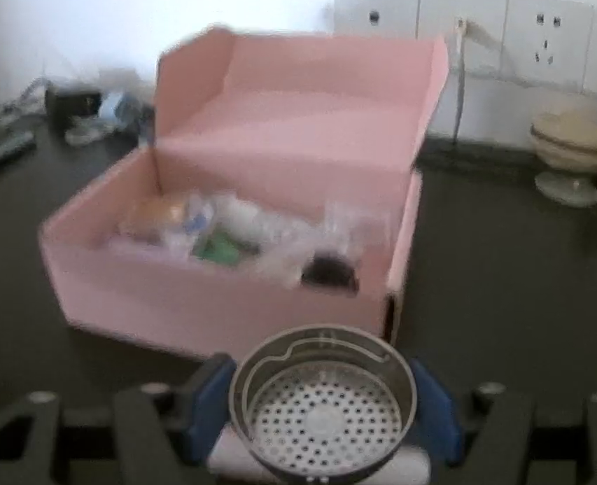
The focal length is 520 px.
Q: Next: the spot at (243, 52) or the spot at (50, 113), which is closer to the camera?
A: the spot at (243, 52)
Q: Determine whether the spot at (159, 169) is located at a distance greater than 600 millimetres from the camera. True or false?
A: false
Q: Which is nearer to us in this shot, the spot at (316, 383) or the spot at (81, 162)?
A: the spot at (316, 383)
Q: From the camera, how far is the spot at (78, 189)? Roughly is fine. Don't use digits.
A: four hundred eight millimetres
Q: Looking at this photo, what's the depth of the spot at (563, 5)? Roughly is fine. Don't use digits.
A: four hundred five millimetres
